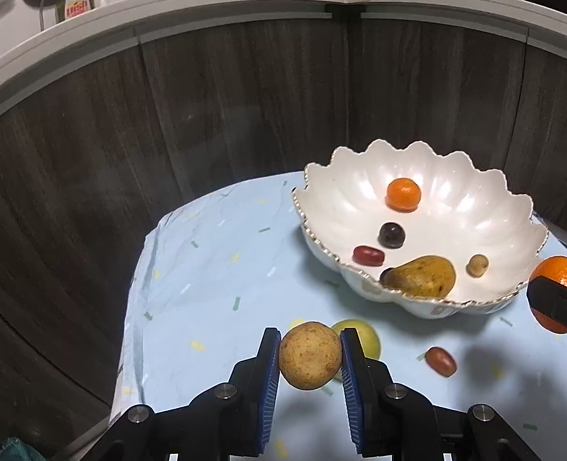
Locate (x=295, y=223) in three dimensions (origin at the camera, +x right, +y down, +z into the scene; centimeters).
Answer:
(1.5, -0.8, 36.5)

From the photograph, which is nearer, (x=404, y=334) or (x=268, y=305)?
(x=404, y=334)

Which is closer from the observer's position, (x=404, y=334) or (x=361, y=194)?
(x=404, y=334)

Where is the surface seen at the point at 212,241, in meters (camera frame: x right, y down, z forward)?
(-0.088, 0.013, 0.353)

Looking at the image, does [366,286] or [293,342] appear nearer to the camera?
[293,342]

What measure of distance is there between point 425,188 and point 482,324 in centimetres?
20.9

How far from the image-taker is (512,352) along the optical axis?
188 millimetres

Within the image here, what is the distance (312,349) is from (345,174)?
0.999ft

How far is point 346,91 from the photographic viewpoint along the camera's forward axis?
24.63 inches

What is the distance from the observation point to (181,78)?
0.384 m

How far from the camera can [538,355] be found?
0.175m

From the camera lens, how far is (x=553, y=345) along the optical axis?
17.6 centimetres

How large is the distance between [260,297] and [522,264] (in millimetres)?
270

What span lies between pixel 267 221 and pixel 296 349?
28.5 cm

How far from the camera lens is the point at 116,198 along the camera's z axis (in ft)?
1.305

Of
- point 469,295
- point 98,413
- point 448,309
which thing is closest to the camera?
point 448,309

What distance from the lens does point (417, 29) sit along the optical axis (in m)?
0.415

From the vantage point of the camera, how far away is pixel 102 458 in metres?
0.042

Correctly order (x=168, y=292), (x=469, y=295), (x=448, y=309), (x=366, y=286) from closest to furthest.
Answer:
(x=448, y=309), (x=366, y=286), (x=469, y=295), (x=168, y=292)

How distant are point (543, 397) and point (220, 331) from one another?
12.09 inches

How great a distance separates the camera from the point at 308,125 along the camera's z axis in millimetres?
599

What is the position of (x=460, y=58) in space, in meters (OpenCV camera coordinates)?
(0.302, -0.321, 0.385)

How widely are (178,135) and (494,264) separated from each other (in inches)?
18.52
